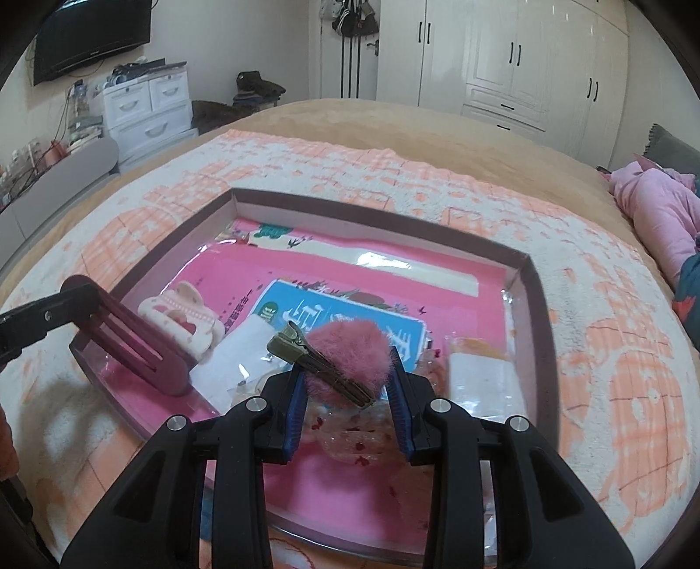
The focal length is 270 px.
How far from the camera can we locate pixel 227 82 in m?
1.537

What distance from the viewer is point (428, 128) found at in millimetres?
702

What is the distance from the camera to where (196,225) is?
0.726ft

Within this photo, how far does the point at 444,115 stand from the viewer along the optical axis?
1.058 m

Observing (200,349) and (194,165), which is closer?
(200,349)

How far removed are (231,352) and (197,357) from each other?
0.071 ft

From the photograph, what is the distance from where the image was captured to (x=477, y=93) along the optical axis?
163.8cm

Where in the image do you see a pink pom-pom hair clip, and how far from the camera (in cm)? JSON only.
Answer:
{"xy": [350, 355], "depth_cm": 9.5}

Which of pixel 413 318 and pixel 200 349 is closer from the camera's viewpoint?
pixel 200 349

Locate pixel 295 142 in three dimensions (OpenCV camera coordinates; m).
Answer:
(-0.105, -0.295, 0.485)

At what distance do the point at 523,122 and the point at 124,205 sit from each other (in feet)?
8.645

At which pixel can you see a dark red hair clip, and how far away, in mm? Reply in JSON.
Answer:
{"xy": [140, 346], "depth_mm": 130}

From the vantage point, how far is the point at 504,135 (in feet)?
3.008

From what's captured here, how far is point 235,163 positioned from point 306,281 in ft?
1.074

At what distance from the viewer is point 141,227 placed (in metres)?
0.263

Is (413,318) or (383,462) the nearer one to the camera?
(383,462)

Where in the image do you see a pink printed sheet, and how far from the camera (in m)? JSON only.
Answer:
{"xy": [306, 267], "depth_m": 0.221}

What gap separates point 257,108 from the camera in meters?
1.681

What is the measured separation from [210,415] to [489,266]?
0.781 feet

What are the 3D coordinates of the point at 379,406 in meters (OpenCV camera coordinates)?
(0.014, 0.053, 0.111)
